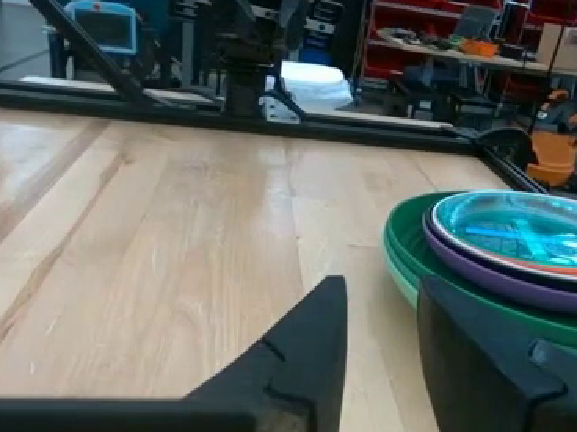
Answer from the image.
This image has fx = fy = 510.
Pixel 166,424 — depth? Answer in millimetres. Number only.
36
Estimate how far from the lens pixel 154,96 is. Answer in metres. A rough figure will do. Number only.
0.74
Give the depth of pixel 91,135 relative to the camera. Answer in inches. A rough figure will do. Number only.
26
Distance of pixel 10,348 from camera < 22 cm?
no
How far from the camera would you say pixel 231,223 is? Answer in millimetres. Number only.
492
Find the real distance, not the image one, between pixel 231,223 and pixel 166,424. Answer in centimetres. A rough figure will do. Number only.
46
